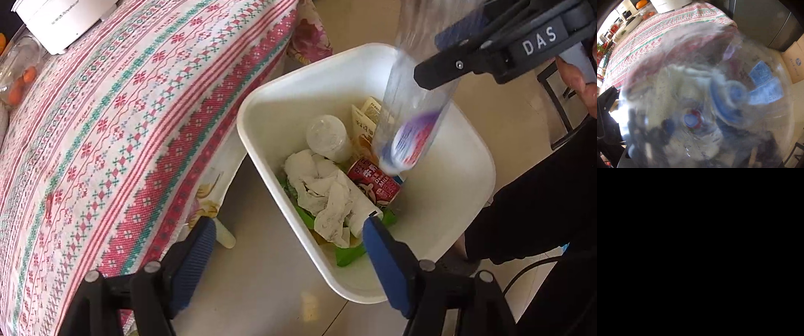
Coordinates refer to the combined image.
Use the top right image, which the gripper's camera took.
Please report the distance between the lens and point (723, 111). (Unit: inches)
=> ~5 in
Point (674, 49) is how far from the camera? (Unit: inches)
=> ~7 in
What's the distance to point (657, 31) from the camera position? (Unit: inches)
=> ~8 in
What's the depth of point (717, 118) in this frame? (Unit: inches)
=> ~5 in
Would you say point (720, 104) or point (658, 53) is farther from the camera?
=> point (658, 53)
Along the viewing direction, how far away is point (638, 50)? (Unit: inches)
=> ~8 in
